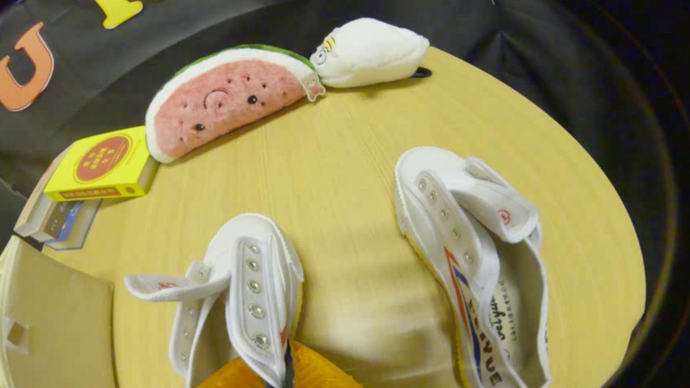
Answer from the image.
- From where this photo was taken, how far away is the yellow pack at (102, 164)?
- about 31.0 centimetres
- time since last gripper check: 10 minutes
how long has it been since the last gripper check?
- 10 minutes
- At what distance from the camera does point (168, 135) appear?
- about 31.4 centimetres
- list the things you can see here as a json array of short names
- ["watermelon plush", "white plush toy", "yellow box", "pair of white sneakers", "wooden table", "orange letter u", "black cloth", "beige box-like object", "orange object at the bottom edge"]
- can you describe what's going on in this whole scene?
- a pair of white lace-up style shoes without laces sits on a light wooden table, seen from a camera on a gripper or robot wrist. behind them are a smiling watermelon slice plush, a white plush and a bright yellow box with a red emblem. the background is dark, with colorful letters at the upper left.
